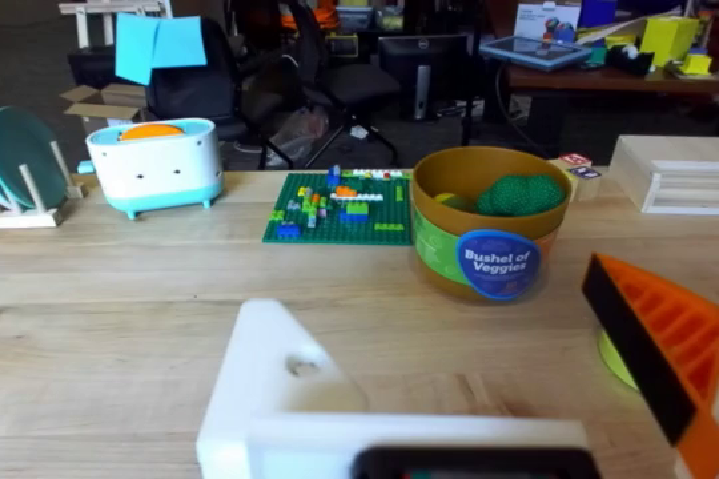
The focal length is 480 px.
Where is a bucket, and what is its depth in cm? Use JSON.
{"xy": [481, 252], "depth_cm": 40.4}
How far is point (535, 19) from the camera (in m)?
1.678
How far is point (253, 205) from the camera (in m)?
0.609
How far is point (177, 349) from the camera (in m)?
0.406
